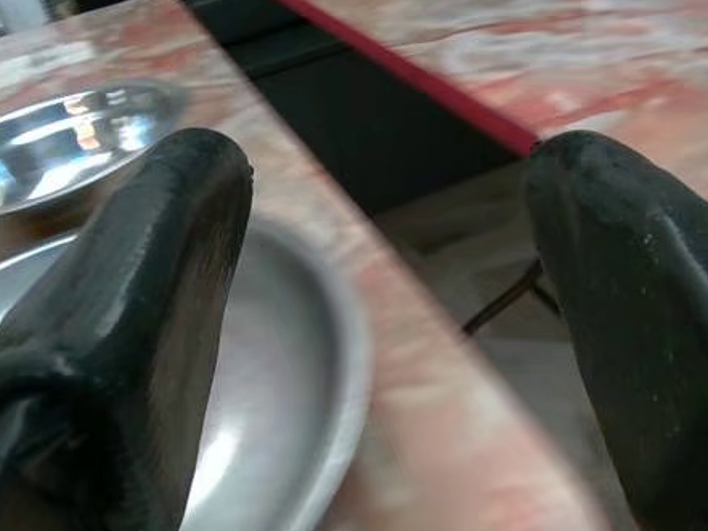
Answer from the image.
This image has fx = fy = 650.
can see the bowl: True.
can see the plate: True.
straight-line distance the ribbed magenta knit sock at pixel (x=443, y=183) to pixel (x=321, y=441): Not in view.
pixel (x=456, y=414) camera depth: 19.2 cm.
